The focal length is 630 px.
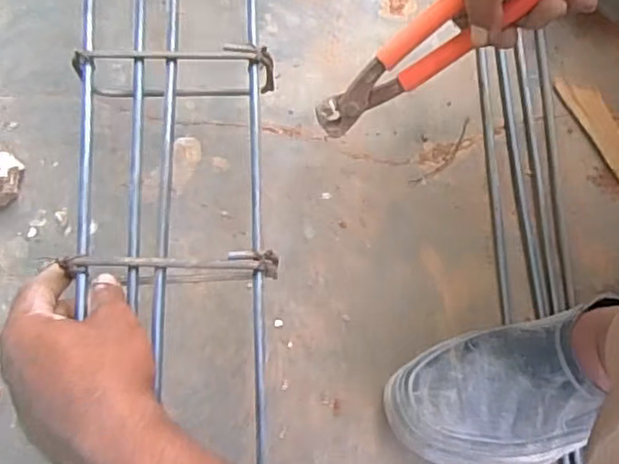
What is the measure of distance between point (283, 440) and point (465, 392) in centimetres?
16.2

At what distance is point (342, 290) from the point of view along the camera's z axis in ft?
1.886

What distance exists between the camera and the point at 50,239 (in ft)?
1.888

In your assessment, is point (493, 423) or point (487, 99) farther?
point (487, 99)

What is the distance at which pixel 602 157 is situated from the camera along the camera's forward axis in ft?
1.996

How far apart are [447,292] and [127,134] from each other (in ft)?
1.096

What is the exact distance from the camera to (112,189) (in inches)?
23.34

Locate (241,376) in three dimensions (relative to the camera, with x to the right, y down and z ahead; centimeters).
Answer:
(-6.0, 12.9, 56.1)

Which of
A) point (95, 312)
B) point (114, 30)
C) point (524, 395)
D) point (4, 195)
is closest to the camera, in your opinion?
point (95, 312)

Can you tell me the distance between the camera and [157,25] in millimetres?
629

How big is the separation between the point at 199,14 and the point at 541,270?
0.408 meters

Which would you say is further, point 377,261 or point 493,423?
point 377,261

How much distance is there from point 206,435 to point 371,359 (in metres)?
0.159

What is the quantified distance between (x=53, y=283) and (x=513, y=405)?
14.33 inches

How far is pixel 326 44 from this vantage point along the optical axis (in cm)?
62.3

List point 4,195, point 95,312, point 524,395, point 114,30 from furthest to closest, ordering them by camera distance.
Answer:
point 114,30 → point 4,195 → point 524,395 → point 95,312

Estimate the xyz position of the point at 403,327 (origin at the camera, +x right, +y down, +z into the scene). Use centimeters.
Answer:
(8.4, 8.6, 56.9)

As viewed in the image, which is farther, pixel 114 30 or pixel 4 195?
pixel 114 30

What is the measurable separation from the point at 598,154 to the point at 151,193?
1.394 ft

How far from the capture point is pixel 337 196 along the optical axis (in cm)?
59.6

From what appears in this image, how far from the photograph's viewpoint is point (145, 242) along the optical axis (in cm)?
57.6

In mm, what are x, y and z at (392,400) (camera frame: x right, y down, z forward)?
(69, 140, 525)

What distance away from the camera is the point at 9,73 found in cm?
60.7
